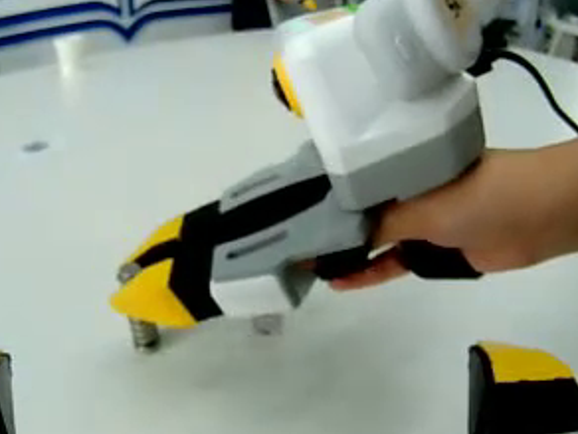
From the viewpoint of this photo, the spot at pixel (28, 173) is 40.0 centimeters away.
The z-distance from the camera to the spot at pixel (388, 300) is 27.2 centimeters.
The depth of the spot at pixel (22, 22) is 163.6 centimeters.
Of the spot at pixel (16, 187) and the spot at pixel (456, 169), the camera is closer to the spot at pixel (456, 169).
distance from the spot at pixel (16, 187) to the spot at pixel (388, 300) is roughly 37.2 centimeters
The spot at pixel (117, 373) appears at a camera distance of 20.9 centimeters.
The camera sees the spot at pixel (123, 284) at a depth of 19.9 centimeters.
